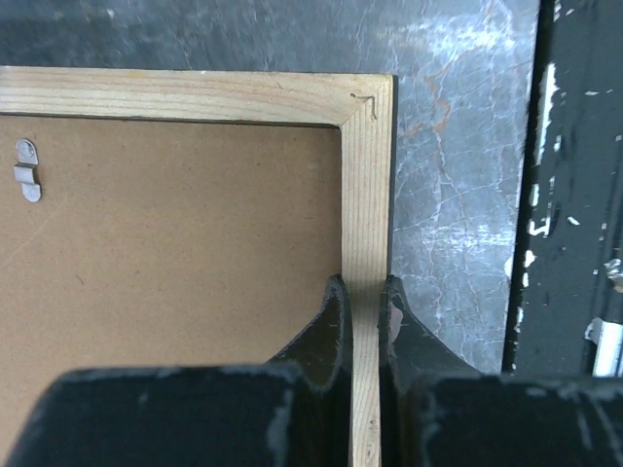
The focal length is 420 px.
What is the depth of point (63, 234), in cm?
16.3
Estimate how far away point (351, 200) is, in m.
0.129
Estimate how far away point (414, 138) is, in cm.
20.5
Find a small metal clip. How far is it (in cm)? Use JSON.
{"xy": [28, 158], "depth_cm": 15.6}
